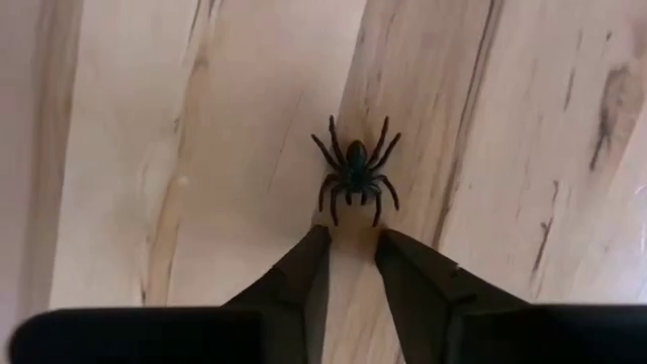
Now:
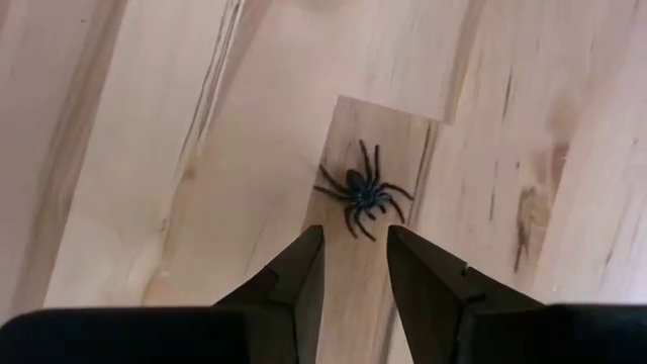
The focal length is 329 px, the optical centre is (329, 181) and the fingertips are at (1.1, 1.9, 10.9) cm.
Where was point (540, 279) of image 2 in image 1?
[619, 180]
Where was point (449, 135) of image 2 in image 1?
out of view
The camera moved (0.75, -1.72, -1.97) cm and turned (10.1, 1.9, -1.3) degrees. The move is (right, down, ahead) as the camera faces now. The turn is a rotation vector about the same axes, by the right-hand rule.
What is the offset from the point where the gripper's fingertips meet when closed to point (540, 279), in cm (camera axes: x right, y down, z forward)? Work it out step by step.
Same point in image 1: (619, 180)
Lens distortion: small
Without the rotation = (619, 180) rotated by (-10.1, -1.9, 1.3) degrees = (604, 244)
Parallax in x = 604 - 540 = 64 px
Pixels from centre = 604 - 329 = 275 px
Depth = (focal length * move right - pixels from centre * move ahead) / parallax = (329 * 0.75 - 275 * (-1.97)) / 64 = (246.75 - (-541.75)) / 64 = 788.5 / 64 = 12.3 cm
Right of the camera = (x - centre x) * depth / focal length = (540 - 329) * 12.3 / 329 = 7.9 cm
Down from the camera = (y - centre y) * depth / focal length = (279 - 181) * 12.3 / 329 = 3.7 cm
Offset = (right, down, depth) - fingertips = (7.9, 3.7, 12.3) - (1.1, 1.9, 10.9) = (6.8, 1.8, 1.4) cm
If I closed now, would that point be between the fingertips? no
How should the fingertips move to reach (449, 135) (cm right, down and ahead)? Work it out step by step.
Same point in image 1: out of view, so can't triangulate
Depth by eye ~ 12.0 cm
Right of the camera = (x - centre x) * depth / focal length = (449 - 329) * 12.0 / 329 = 4.4 cm
Down from the camera = (y - centre y) * depth / focal length = (135 - 181) * 12.0 / 329 = -1.7 cm
Offset = (right, down, depth) - fingertips = (4.4, -1.7, 12.0) - (1.1, 1.9, 10.9) = (3.3, -3.6, 1.1) cm
If I closed now, would that point be between the fingertips? no
